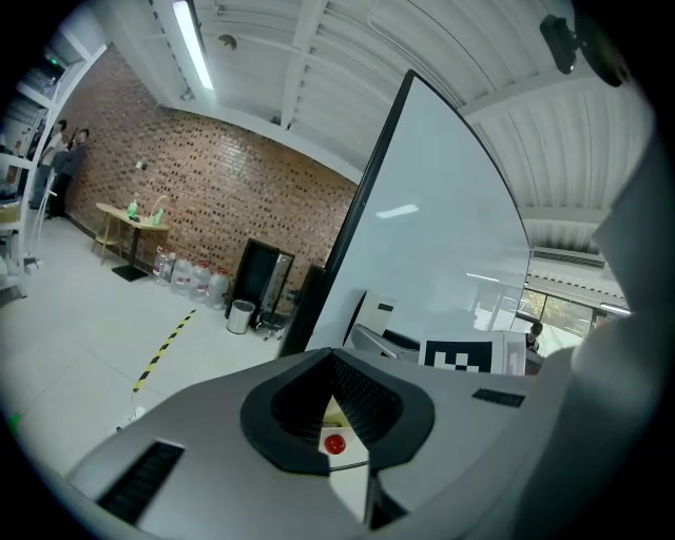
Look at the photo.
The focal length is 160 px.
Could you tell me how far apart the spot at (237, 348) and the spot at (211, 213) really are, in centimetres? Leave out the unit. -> 177.3
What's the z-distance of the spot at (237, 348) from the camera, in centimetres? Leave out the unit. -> 143.1
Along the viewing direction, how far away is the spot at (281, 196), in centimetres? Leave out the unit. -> 211.6
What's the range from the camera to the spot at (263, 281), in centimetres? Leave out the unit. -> 196.6
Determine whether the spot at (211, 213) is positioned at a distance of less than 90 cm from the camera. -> No
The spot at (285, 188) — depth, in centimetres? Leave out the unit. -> 211.5
